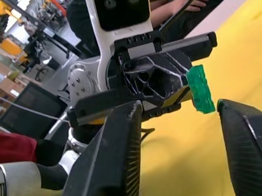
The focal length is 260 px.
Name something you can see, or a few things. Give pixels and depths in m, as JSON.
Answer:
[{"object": "green fuse", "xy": [201, 89], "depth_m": 0.106}]

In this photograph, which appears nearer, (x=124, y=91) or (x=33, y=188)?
(x=124, y=91)

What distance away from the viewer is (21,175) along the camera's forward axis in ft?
1.076

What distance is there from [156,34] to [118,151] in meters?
0.129

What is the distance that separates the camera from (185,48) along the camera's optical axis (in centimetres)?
18.2

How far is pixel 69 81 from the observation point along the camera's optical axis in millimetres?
289

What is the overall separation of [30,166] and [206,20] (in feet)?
1.760

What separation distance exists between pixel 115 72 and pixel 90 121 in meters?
0.038

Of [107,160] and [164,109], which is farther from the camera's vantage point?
[164,109]

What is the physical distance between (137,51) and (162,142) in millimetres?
273

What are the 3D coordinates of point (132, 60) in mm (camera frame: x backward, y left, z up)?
(-174, -1, 26)

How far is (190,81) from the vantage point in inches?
4.28

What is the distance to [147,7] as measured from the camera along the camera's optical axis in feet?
0.614

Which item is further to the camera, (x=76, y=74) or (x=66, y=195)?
(x=76, y=74)

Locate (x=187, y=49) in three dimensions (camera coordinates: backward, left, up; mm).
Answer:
(-181, -41, 35)

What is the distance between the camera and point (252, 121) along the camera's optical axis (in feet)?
0.231

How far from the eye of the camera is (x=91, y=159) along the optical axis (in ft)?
0.215

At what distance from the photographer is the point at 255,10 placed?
465 mm
